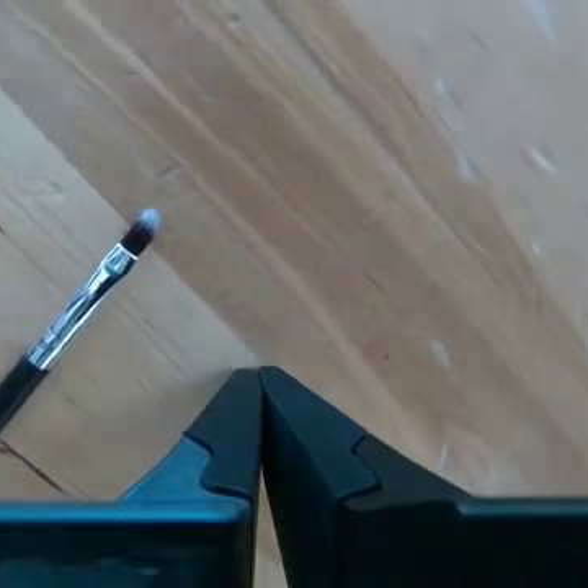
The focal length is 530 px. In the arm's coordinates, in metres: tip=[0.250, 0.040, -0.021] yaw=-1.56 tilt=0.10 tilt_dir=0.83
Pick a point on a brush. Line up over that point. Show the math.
Brush: at (79, 316)
Going straight down, the gripper lands at: (267, 379)
Error right in the picture ≈ -0.039 m
Error up in the picture ≈ 0.013 m
Picture right, in the arm's axes = (cos(yaw), sin(yaw)) = (cos(-1.56), sin(-1.56)) = (0.011, -1.000)
Picture up, in the arm's axes = (-sin(yaw), cos(yaw)) = (1.000, 0.011)
Move = error right * picture right + error up * picture up = -0.039 * (0.011, -1.000) + 0.013 * (1.000, 0.011) = (0.013, 0.039) m
Target = tip + move = (0.250, 0.040) + (0.013, 0.039) = (0.263, 0.079) m
Length of the move = sqrt(0.013^2 + 0.039^2) = 0.041 m
Lined up before the move (within 0.02 m)? 0.041 >= 0.02, so no
